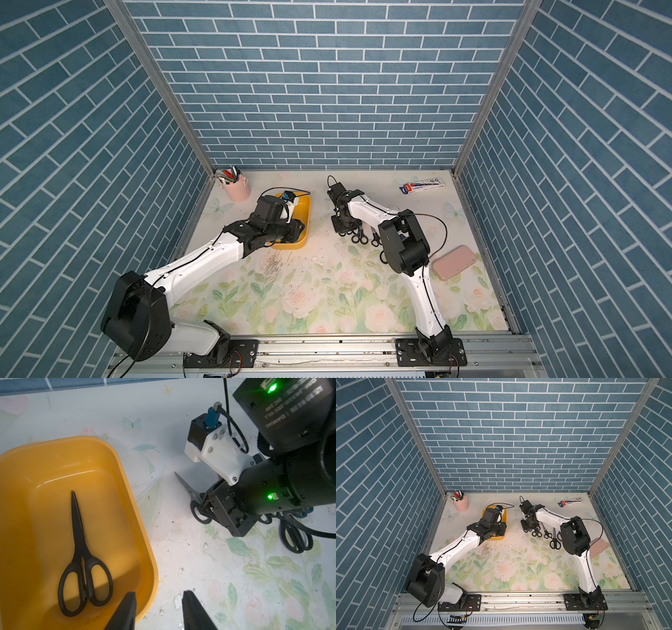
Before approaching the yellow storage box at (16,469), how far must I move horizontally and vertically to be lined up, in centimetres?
20 cm to the left, 5 cm up
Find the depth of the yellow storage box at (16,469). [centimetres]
20 cm
